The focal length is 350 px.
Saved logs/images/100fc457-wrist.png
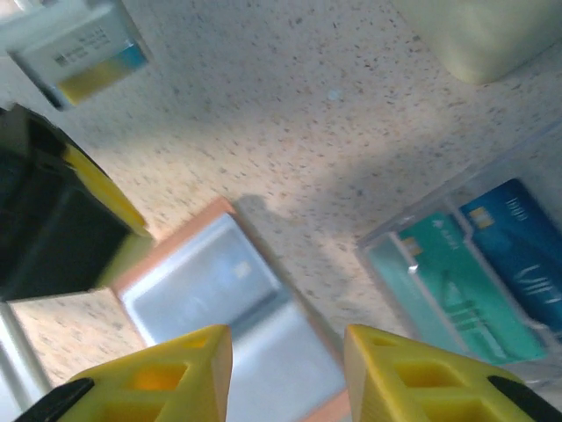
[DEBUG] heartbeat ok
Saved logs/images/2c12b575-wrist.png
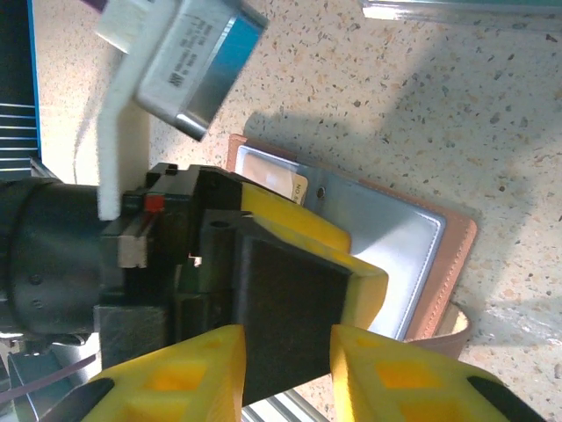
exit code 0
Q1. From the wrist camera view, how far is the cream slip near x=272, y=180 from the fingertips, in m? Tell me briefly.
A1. It's 0.123 m.

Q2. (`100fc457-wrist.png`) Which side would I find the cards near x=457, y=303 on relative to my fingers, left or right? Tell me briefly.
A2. Right, I think.

